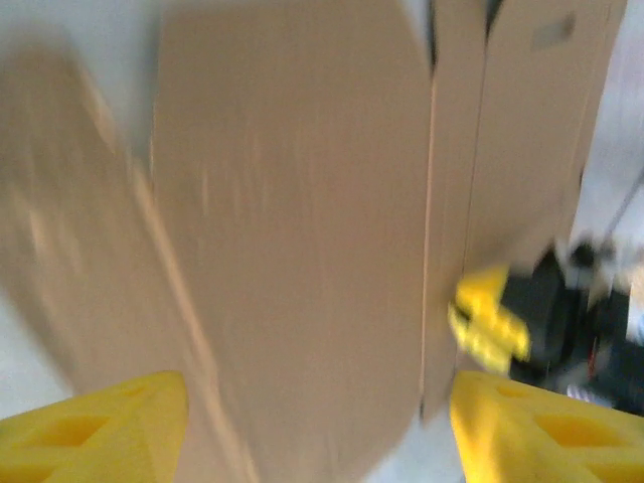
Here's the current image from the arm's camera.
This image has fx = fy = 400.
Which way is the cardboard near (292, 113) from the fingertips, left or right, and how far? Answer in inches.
0.4 in left.

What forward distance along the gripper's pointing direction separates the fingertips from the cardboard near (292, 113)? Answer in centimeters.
11.0 cm.

